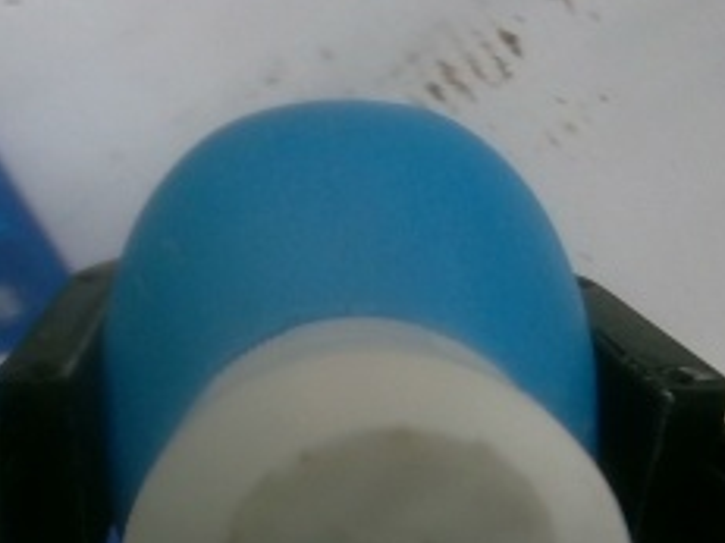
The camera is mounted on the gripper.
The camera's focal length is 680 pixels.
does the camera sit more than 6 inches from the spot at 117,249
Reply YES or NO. YES
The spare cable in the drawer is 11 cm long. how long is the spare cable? The spare cable is 11 cm long.
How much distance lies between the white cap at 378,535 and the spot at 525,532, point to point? roughly 0.5 inches
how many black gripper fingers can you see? two
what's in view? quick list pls A blue rounded object with a round off-white part like a cap, black gripper fingers on both sides, a whitish surface with brown marks, and something darker blue at the left edge.
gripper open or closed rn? It's open, with the two fingers apart on either side of the blue object.
